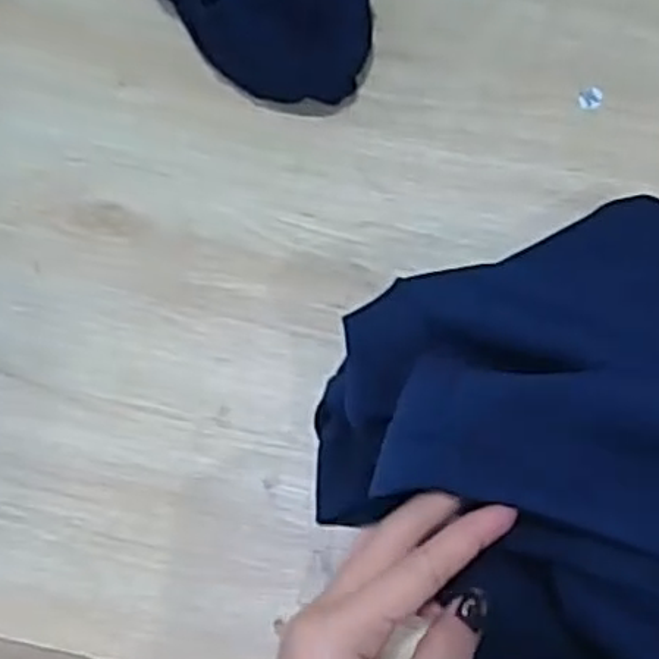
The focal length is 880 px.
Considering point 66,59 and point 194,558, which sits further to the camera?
point 66,59

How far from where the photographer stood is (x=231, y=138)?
1.436ft

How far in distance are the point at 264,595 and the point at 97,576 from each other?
0.072 m

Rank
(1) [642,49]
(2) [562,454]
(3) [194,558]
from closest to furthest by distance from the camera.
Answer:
(2) [562,454] → (3) [194,558] → (1) [642,49]

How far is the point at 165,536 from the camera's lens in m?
0.391

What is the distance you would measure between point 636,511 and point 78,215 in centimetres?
28.3

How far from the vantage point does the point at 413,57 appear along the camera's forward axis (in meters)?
0.439

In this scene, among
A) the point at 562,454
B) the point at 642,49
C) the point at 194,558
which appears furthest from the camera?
the point at 642,49

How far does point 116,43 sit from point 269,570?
0.844 feet

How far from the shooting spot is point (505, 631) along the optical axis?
1.142 feet

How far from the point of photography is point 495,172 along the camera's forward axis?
42.1 centimetres

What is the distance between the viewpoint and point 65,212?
1.436 ft

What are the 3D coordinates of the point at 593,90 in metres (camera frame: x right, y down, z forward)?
(0.127, -0.112, 0.423)

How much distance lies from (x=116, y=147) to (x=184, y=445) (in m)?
0.143

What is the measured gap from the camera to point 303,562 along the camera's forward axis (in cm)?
37.9

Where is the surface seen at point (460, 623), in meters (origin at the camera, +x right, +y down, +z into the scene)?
(0.046, 0.103, 0.295)

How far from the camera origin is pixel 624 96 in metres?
0.423

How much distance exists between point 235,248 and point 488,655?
215mm

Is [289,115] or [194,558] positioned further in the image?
[289,115]

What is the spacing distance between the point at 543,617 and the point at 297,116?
0.841ft

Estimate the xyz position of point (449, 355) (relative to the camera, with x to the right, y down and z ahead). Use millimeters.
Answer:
(45, 11, 319)

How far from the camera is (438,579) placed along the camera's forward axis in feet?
0.961
